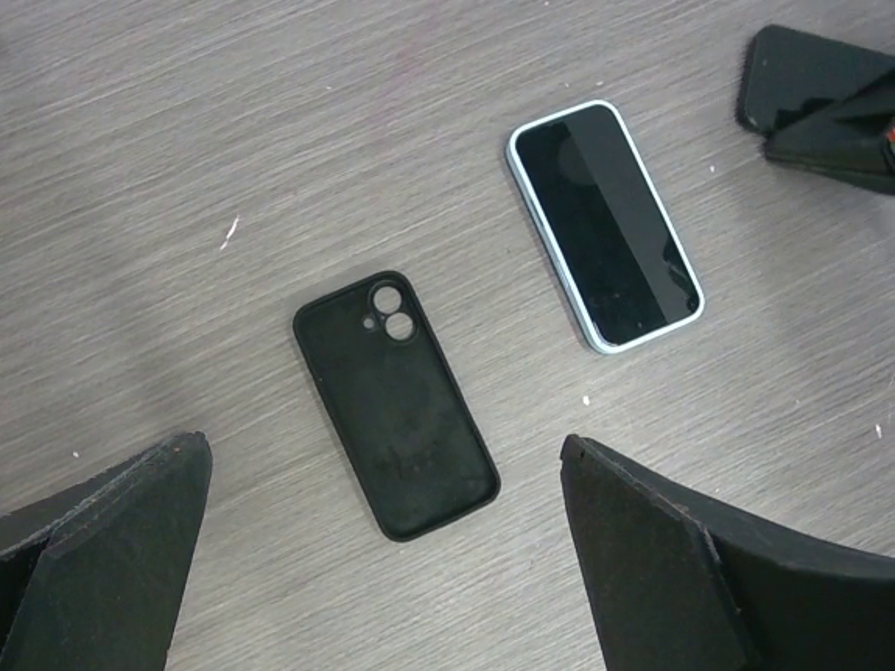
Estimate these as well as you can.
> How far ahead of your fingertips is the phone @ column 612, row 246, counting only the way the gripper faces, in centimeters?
21.4
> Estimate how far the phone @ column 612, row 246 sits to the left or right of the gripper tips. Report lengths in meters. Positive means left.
-0.135
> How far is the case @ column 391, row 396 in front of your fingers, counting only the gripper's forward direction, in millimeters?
142
